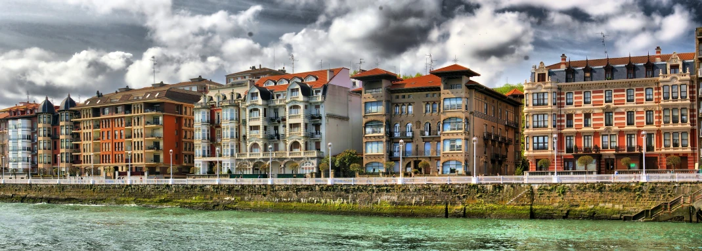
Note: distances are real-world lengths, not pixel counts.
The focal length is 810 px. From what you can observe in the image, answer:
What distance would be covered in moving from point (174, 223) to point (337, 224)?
43.7 ft

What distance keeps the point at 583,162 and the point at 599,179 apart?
1666 cm

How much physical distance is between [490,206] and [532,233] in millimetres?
11571

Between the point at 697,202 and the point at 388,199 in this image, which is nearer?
the point at 697,202

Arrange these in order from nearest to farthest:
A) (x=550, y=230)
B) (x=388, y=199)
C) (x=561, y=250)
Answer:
(x=561, y=250) < (x=550, y=230) < (x=388, y=199)

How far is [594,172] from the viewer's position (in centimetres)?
7606

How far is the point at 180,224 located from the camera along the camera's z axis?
2489 inches

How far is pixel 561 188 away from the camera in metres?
62.0

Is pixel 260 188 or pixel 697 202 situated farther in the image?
pixel 260 188

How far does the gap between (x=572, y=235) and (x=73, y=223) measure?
38.6m

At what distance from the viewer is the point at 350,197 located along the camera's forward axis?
70.6 m

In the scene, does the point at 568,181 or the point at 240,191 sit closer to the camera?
the point at 568,181

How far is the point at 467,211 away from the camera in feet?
212

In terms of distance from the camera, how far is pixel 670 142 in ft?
253

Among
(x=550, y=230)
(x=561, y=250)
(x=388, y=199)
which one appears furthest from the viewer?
(x=388, y=199)

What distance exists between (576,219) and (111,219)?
124 ft

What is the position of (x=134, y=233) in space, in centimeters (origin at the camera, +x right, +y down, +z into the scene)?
(-1516, 756, 5638)

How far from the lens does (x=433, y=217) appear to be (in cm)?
6569

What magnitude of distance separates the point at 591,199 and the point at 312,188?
24.8m

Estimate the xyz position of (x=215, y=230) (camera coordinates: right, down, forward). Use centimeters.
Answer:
(-979, 755, 5806)

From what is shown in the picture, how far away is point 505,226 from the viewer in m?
57.3

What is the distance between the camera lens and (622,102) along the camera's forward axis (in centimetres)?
7925

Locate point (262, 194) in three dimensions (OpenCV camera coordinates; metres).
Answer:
(-8.38, 6.55, 76.19)
